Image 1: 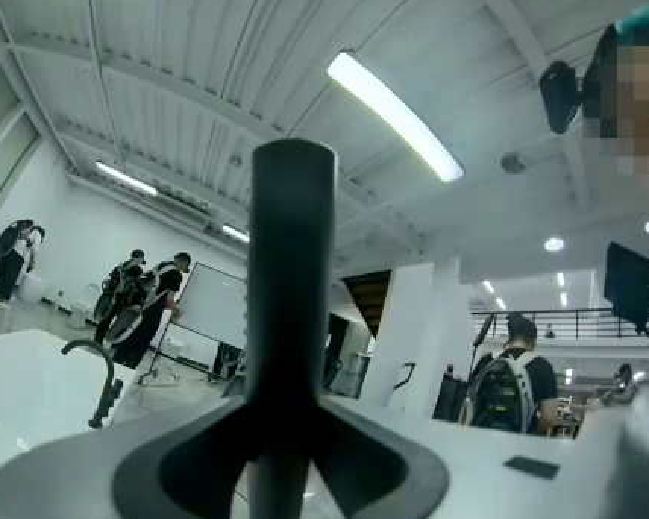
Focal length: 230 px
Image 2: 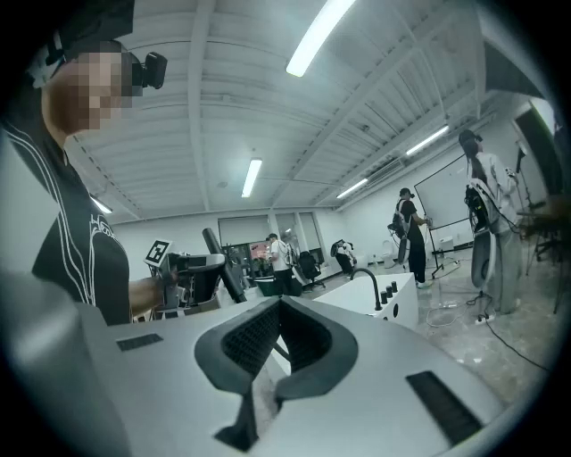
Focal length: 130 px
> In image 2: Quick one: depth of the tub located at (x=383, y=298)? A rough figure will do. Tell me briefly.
It's 0.7 m away.
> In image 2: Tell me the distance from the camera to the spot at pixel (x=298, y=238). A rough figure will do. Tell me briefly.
Approximately 4.4 m.
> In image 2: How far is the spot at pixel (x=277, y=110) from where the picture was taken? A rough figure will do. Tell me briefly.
That's 1.4 m.
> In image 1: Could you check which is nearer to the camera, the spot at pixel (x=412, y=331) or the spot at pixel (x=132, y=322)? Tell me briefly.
The spot at pixel (x=132, y=322) is the nearer one.
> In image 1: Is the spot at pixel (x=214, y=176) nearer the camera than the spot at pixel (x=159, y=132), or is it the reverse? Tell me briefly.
It's the spot at pixel (x=159, y=132).
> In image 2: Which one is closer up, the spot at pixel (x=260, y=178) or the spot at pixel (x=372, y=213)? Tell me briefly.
The nearer one is the spot at pixel (x=260, y=178).
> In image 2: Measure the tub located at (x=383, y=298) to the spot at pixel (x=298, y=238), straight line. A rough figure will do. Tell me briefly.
Somewhere around 3.7 m.
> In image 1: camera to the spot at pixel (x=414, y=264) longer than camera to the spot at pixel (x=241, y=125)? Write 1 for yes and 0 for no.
1
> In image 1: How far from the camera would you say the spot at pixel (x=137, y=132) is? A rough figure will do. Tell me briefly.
2.2 m or so.
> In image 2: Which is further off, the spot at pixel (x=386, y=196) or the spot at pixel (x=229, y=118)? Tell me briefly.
Farther: the spot at pixel (x=386, y=196)
